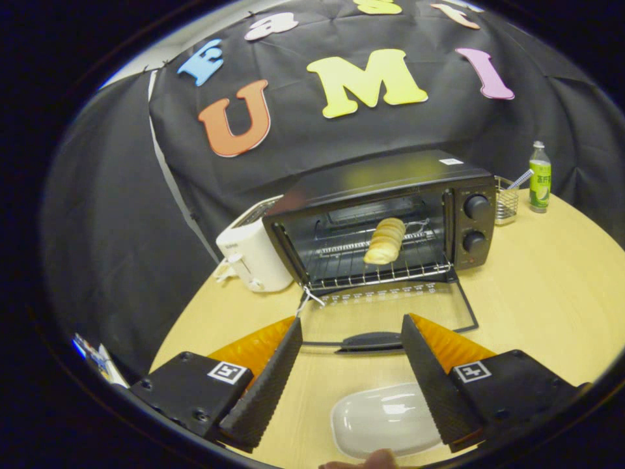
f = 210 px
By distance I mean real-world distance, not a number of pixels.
pixel x=318, y=141 / pixel x=392, y=346 distance: 25.5 inches
pixel x=446, y=129 / pixel x=293, y=298 distance: 27.9 inches
pixel x=409, y=118 / pixel x=351, y=153 distance: 9.4 inches
camera-to-pixel x=409, y=118 distance: 20.0 inches
pixel x=293, y=298 camera depth: 15.3 inches
pixel x=318, y=141 range from camera: 24.1 inches
lens-to-pixel x=351, y=153 distance: 24.0 inches
